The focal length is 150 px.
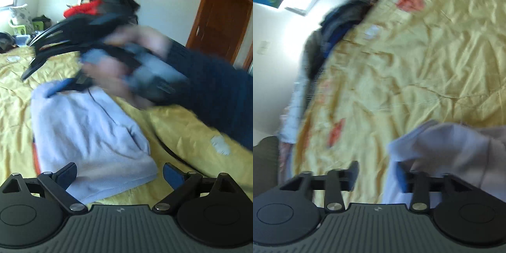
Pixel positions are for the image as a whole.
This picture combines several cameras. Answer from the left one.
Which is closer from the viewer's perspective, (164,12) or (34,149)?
(34,149)

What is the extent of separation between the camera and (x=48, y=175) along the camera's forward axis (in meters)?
0.091

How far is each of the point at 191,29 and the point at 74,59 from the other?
6.342ft

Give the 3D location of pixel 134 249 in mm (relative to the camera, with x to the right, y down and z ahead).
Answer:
(3, 41, 36)

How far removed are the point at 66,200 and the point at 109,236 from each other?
0.032 m

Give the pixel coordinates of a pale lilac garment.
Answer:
(87, 140)

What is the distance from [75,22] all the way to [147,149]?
0.665ft

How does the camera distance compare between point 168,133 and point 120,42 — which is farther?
point 168,133

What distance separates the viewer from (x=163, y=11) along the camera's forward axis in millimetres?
1497

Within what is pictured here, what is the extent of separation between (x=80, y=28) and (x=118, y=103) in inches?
7.52

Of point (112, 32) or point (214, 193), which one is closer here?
point (214, 193)

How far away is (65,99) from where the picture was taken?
0.832ft

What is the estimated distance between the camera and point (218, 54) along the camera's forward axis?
5.458 feet

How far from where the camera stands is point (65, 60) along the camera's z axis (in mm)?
441

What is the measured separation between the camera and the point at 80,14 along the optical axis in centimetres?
13.8

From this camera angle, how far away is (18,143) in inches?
7.10

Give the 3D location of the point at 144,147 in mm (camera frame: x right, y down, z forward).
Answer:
(28, 31, 215)

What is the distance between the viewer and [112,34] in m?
0.147
